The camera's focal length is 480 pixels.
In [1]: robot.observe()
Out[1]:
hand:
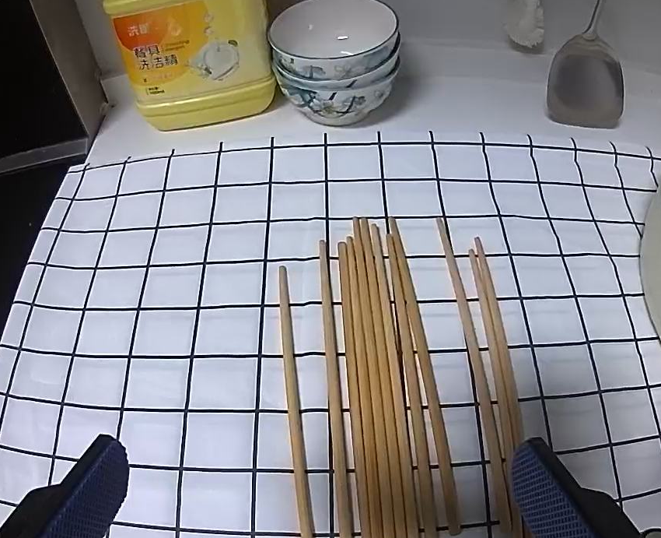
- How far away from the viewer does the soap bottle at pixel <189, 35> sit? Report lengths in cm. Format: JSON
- {"result_cm": 36.5}
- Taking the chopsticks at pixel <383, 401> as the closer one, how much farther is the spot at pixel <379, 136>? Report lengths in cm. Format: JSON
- {"result_cm": 12.5}
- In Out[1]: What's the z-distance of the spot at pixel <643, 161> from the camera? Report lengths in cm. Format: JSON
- {"result_cm": 39.7}
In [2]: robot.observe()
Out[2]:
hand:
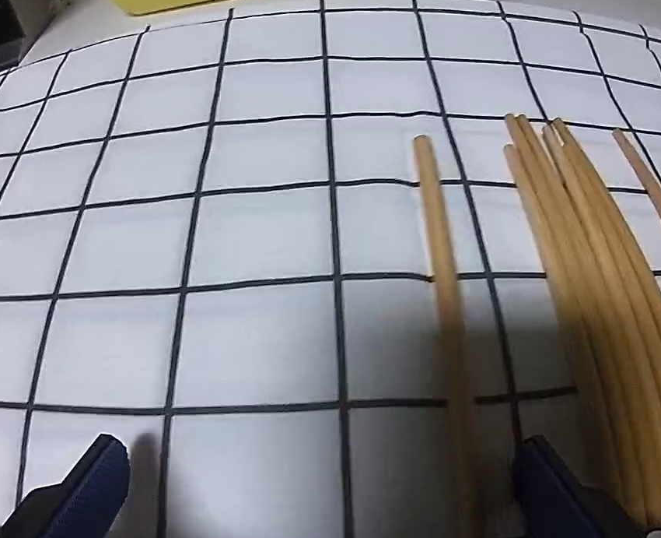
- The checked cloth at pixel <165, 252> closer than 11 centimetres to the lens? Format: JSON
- {"result": false}
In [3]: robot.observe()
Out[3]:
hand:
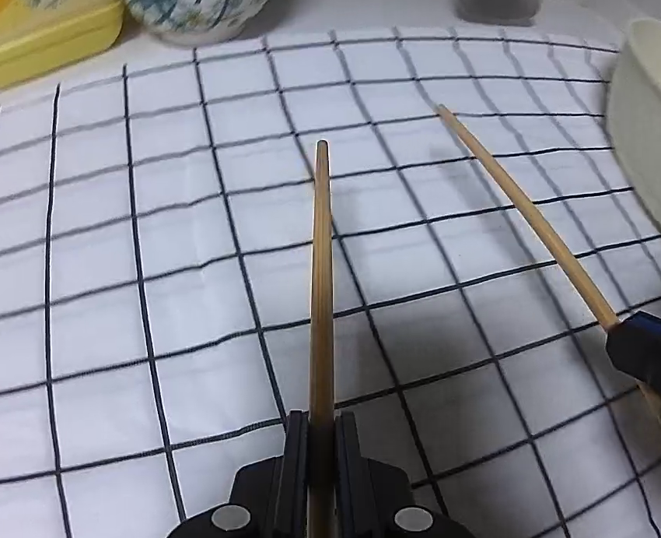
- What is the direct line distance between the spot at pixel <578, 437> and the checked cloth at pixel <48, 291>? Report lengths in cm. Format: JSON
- {"result_cm": 24.8}
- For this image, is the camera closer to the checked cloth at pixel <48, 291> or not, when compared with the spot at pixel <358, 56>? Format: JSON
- {"result": true}
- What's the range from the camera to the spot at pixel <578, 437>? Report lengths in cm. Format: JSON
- {"result_cm": 17.8}
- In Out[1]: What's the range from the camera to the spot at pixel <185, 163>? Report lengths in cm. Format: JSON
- {"result_cm": 40.7}
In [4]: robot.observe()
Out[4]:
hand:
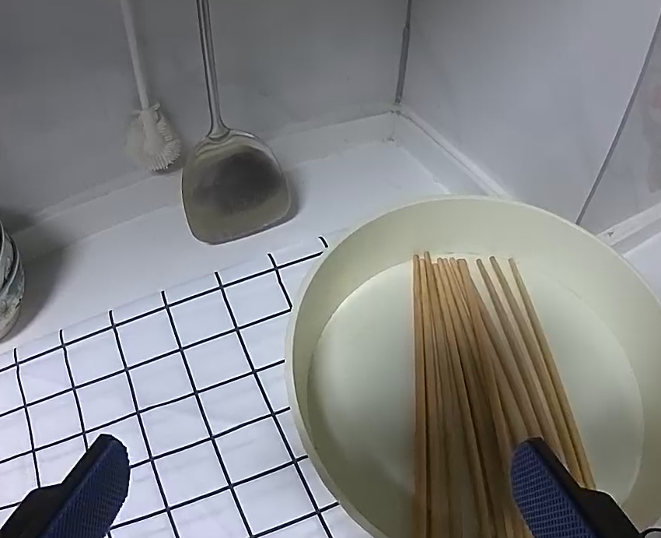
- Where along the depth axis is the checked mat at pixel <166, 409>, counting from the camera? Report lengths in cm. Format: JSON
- {"result_cm": 32.5}
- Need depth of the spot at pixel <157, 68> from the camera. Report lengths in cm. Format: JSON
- {"result_cm": 37.0}
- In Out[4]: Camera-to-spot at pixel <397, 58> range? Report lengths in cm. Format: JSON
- {"result_cm": 49.5}
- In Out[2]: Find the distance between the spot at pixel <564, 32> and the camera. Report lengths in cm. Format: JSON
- {"result_cm": 21.1}
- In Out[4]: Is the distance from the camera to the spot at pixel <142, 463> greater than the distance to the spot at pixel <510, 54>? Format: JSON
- {"result": false}
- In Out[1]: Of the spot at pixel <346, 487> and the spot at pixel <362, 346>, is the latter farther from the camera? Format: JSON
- {"result": true}
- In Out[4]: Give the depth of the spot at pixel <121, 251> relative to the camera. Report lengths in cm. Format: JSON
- {"result_cm": 43.1}
